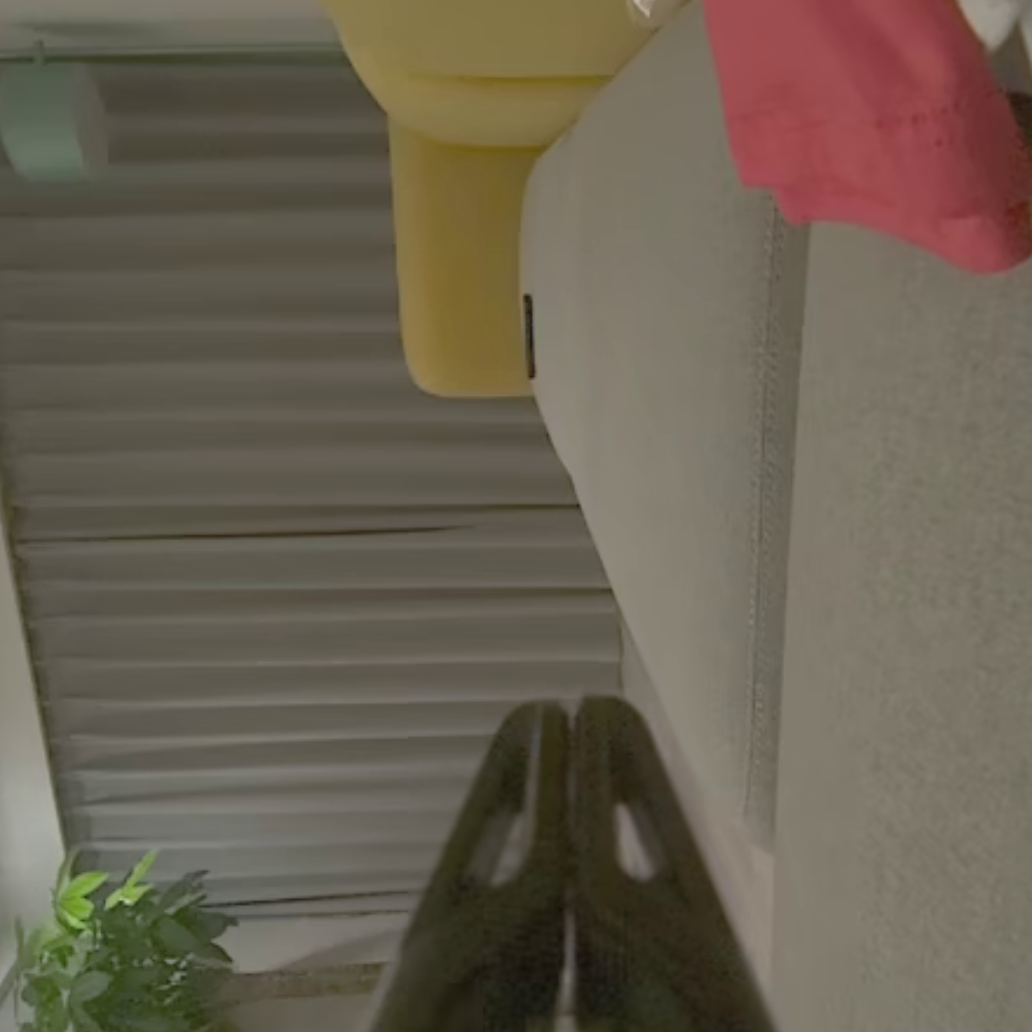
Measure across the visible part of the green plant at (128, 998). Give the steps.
Actual size ≈ 59.2 cm
Edge pixels: (22, 1008), (225, 989)
Size in the image = sqrt((225 - 22)^2 + (1008 - 989)^2) = 204 px
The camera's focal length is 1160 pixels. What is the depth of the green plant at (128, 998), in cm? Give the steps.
Distance from the camera = focal length * actual size / size in the image = 1160 * 59.2 / 204 = 336.6 cm
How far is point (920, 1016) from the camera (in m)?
0.283
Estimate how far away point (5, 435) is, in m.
3.816
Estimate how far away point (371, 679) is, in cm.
415.2
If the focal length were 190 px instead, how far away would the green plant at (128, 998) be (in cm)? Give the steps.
Distance from the camera = focal length * actual size / size in the image = 190 * 59.2 / 204 = 55.1 cm
